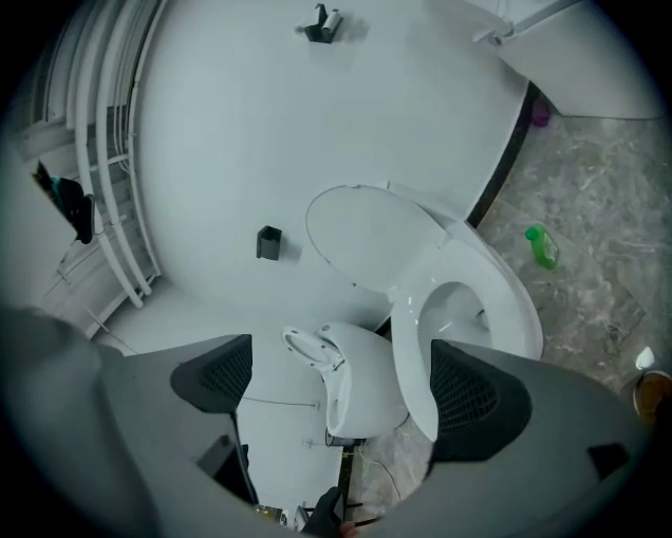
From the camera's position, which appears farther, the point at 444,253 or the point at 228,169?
the point at 228,169

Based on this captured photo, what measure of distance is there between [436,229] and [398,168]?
15.47 inches

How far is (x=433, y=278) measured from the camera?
15.64 inches

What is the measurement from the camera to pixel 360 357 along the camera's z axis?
774 millimetres

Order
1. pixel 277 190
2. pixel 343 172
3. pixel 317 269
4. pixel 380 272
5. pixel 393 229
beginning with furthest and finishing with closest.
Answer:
pixel 317 269, pixel 277 190, pixel 343 172, pixel 380 272, pixel 393 229

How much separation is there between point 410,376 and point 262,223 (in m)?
0.962

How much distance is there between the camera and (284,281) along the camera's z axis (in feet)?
3.639

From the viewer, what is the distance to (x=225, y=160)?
654 millimetres

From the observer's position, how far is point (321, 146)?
0.592 metres

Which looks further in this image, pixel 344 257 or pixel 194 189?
pixel 194 189

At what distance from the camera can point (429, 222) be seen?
39.4 cm

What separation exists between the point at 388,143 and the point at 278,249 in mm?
750

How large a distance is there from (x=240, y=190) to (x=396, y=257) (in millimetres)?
867

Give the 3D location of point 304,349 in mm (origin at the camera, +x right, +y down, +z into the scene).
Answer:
(-206, 535, 992)

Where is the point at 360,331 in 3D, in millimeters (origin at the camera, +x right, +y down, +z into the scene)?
(151, 382, 937)

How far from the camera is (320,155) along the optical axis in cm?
61.9

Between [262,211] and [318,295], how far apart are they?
2.189ft

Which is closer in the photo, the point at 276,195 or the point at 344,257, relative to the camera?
the point at 344,257

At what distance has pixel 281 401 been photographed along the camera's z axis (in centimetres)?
108.7

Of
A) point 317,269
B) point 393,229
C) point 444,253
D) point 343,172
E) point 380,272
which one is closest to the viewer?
point 444,253

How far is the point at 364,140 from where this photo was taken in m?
0.554

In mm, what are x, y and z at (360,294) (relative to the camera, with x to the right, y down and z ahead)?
(169, 174, 1077)

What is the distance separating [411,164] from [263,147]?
0.691 m
